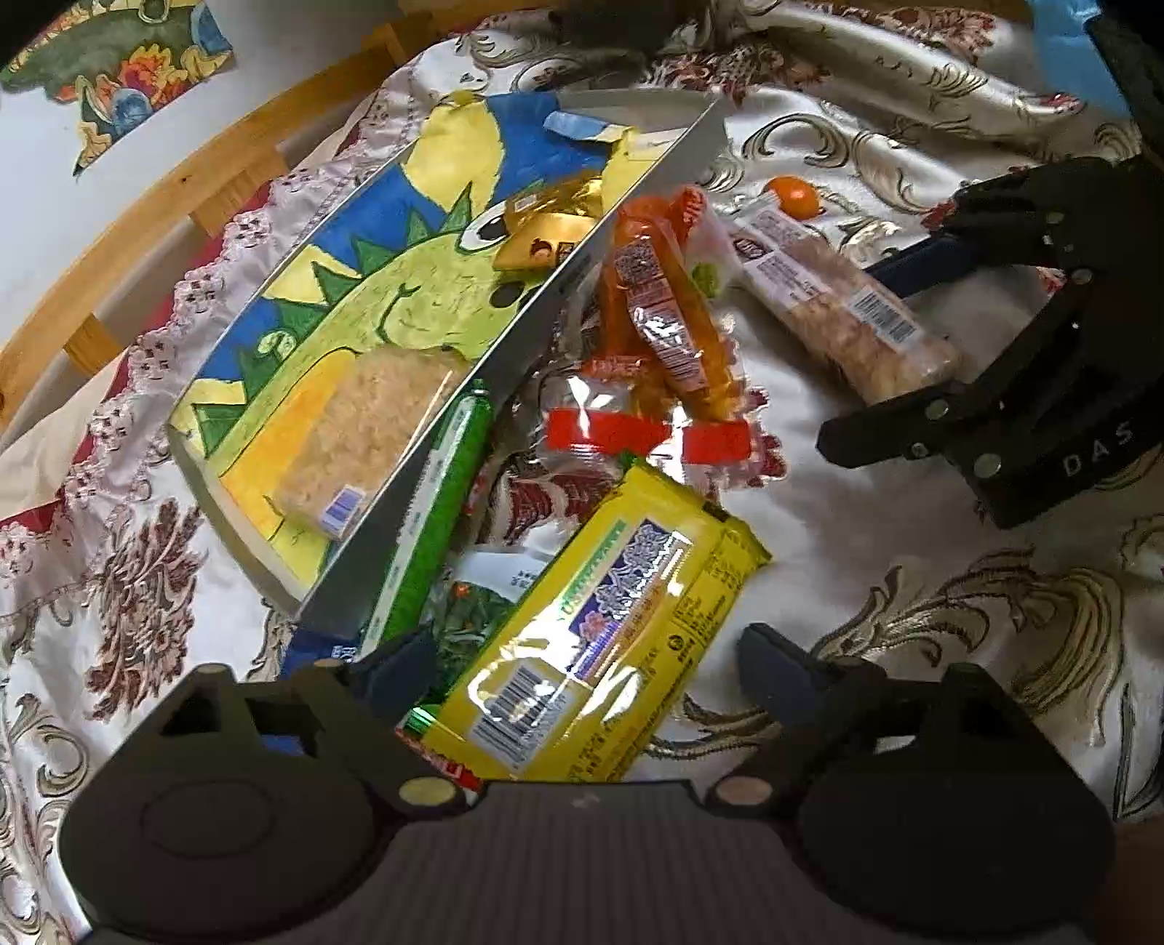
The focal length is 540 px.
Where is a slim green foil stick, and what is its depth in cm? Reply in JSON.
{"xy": [433, 509], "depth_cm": 18.0}
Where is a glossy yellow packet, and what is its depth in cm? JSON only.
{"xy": [592, 640], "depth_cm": 13.8}
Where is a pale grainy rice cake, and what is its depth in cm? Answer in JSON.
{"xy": [364, 429], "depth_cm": 22.5}
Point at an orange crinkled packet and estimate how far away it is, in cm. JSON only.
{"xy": [654, 313], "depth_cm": 17.5}
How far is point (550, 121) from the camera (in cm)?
31.4
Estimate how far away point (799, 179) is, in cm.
24.7
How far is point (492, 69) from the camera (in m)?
0.357
